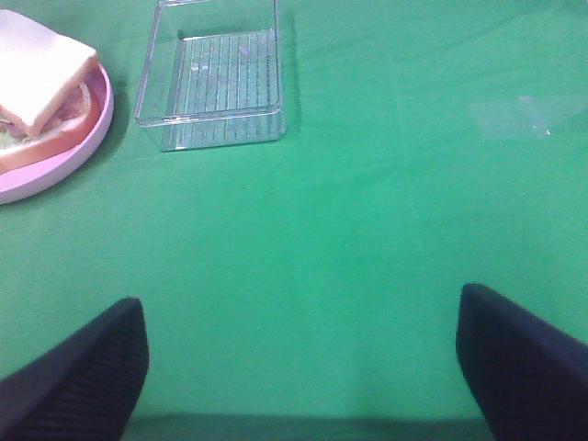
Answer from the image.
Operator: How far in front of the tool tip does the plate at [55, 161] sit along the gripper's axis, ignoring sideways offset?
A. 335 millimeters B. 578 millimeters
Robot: A
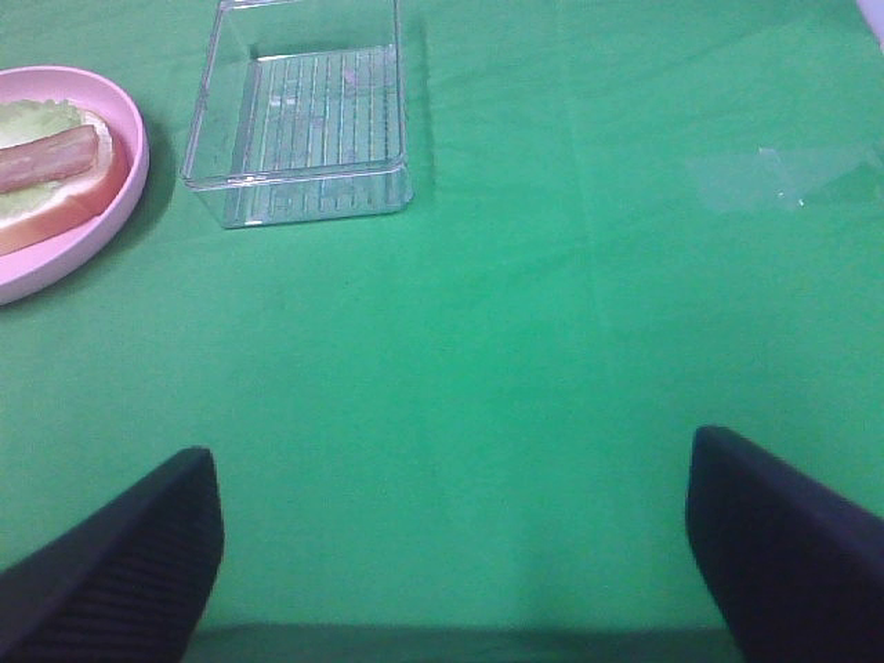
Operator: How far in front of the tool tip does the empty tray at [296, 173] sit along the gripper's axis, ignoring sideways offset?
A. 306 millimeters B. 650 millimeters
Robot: A
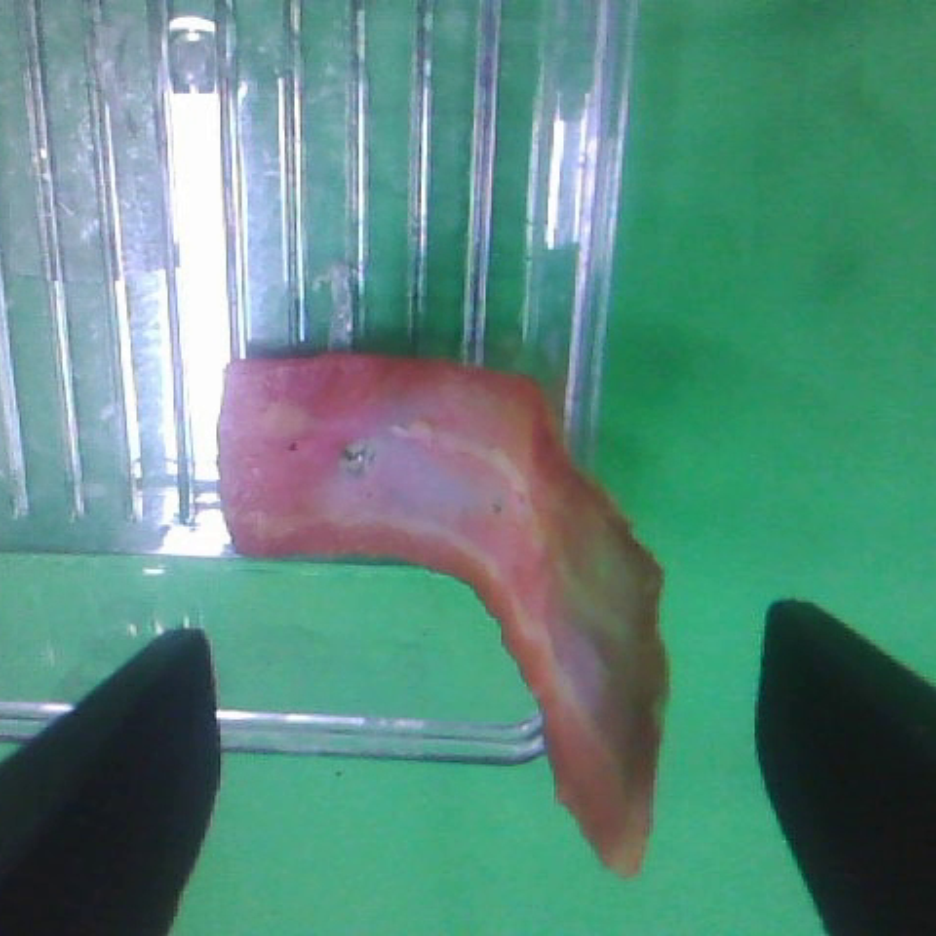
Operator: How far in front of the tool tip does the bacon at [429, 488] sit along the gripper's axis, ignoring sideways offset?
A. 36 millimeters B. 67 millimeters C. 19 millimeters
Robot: B
